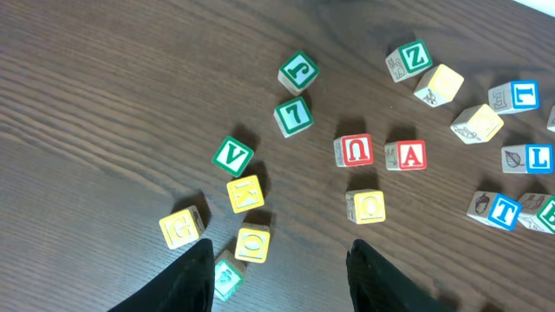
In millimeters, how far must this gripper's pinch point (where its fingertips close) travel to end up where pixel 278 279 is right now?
225

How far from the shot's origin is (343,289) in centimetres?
30.2

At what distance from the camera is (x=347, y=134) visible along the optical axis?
1.017 ft

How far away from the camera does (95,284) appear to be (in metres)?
0.286

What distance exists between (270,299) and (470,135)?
0.277 metres

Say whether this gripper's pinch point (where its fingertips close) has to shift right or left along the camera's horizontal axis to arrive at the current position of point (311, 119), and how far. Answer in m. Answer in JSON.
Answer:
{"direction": "right", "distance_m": 0.033}

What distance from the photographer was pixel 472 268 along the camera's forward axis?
31.3cm

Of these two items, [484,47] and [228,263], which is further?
[484,47]

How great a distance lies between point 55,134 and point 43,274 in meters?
0.143

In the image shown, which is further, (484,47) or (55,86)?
(484,47)

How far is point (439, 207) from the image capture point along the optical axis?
31.3 cm

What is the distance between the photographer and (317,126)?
308mm

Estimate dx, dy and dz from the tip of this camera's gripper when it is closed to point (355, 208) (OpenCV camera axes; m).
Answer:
(0.075, 0.017, 0.182)

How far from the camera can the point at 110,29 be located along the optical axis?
29.9 centimetres

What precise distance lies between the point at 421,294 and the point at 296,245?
25.0 cm

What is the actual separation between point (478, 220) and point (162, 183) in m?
0.350

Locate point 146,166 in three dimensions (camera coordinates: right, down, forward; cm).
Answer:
(-14.0, 1.1, 29.4)

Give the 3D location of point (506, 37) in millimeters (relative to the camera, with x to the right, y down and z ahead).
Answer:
(267, -140, 328)

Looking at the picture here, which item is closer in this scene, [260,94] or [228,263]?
[228,263]

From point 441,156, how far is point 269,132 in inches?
7.73

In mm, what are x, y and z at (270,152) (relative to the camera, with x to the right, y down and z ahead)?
(-9, -4, 304)

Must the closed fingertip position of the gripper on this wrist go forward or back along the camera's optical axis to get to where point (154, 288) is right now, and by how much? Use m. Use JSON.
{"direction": "back", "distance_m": 0.033}

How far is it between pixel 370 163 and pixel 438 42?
17.3 centimetres

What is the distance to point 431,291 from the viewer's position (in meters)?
0.309

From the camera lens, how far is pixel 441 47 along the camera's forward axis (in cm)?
32.3

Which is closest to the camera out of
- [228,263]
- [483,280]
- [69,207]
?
[228,263]

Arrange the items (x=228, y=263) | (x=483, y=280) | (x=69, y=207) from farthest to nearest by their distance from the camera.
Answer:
(x=483, y=280) → (x=69, y=207) → (x=228, y=263)
